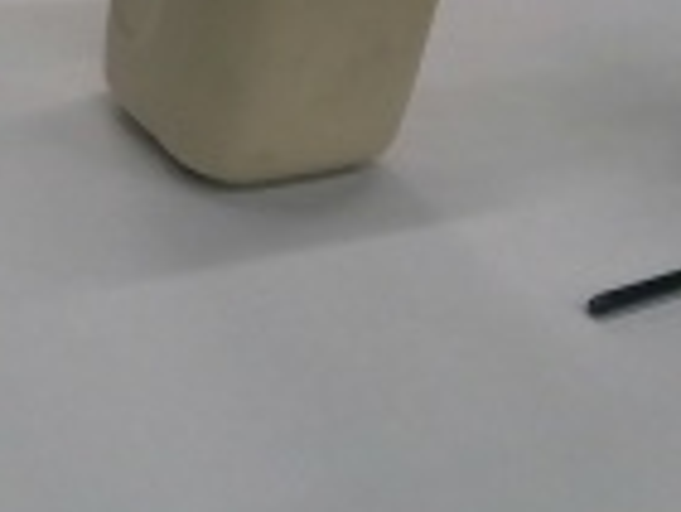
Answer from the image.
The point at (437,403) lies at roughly 26 cm from the camera.
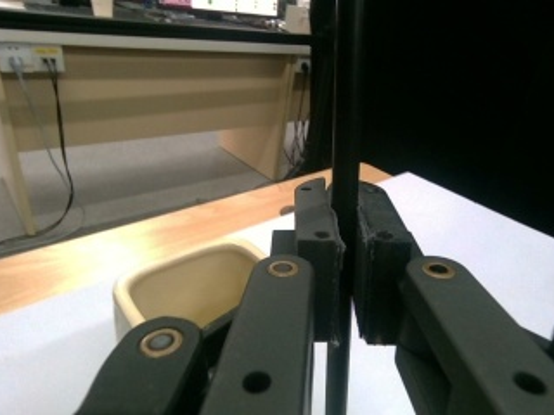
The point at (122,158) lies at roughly 219 cm from the camera.
